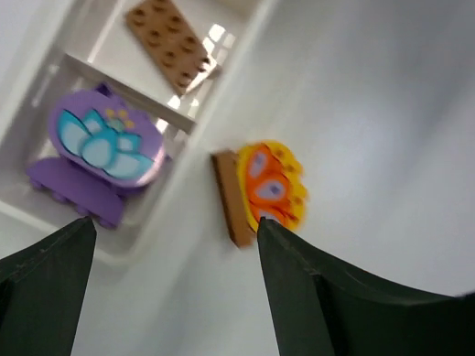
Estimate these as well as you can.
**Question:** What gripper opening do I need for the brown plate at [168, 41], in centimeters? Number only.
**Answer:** 3.2

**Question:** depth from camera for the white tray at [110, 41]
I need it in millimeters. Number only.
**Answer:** 238

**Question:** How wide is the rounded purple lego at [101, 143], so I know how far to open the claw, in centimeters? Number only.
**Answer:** 4.0

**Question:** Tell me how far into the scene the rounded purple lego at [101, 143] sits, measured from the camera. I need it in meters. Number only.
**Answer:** 0.184

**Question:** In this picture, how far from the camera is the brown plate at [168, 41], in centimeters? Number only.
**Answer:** 23.1

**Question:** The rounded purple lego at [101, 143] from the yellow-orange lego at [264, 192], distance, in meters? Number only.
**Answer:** 0.104

